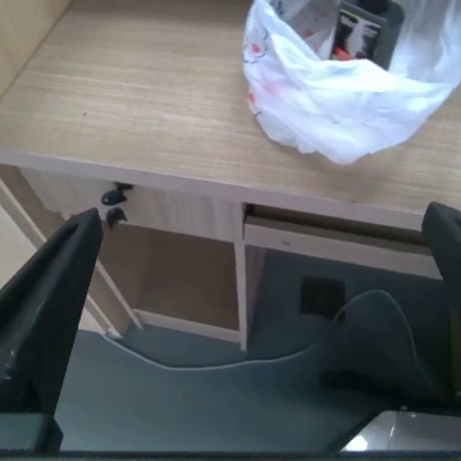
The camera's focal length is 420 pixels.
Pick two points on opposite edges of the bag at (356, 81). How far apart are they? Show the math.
Real size ≈ 21.2 cm
Endpoints: (249, 81), (459, 81)
Apparent size = 459 − 249 = 210 px
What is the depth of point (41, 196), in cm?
58.7
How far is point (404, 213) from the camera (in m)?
0.417
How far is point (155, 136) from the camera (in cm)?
47.8
